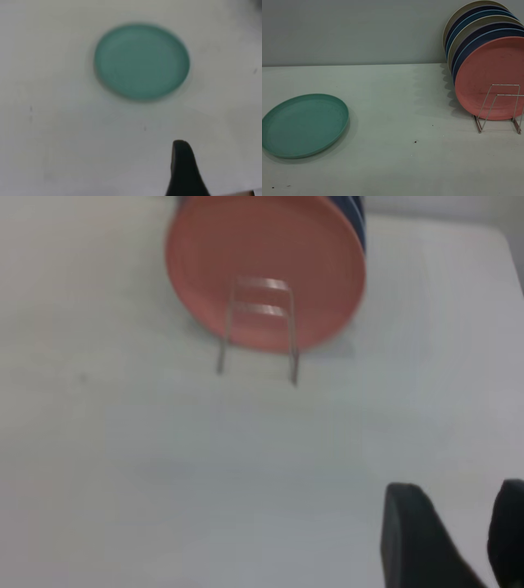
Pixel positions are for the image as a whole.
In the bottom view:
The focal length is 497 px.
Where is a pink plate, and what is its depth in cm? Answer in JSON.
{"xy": [266, 253], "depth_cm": 50.7}
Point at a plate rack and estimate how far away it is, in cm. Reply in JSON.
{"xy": [262, 310], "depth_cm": 55.4}
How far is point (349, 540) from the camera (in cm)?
45.7
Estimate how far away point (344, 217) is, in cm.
46.0
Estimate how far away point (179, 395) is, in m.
0.541
